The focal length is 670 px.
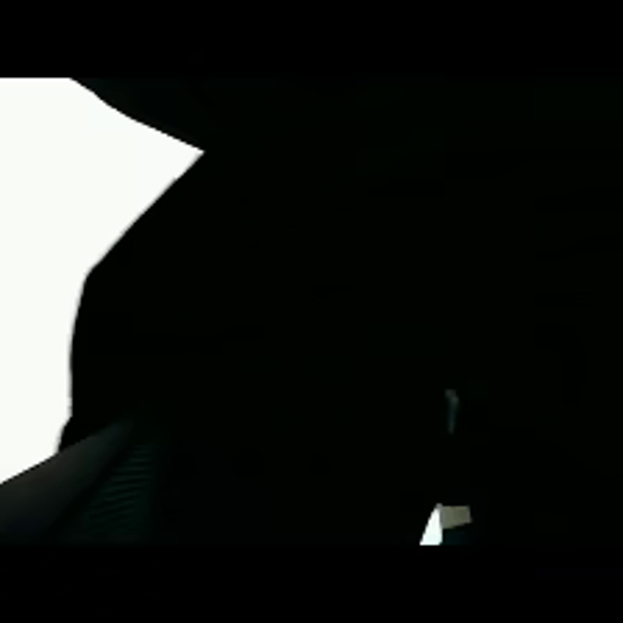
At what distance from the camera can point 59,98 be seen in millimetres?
275

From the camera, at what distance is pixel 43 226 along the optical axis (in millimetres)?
280

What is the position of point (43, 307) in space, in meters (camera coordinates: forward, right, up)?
(0.284, -0.105, 0.006)

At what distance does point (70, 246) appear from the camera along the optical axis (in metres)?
0.28

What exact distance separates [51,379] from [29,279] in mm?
44

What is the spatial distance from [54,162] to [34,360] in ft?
0.28

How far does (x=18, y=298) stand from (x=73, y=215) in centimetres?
4.2

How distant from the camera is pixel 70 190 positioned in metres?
0.28

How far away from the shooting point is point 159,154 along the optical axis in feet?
0.95

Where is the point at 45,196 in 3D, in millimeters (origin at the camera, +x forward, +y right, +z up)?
(279, -102, 53)

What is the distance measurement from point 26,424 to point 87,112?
0.445 feet

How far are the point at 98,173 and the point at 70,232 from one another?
1.09 inches

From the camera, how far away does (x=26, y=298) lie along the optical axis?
28.1cm

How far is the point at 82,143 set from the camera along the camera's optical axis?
281 millimetres

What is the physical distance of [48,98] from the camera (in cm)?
27.6

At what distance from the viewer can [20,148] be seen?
274 millimetres

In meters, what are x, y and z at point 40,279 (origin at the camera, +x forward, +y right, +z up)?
(0.282, -0.105, 0.018)
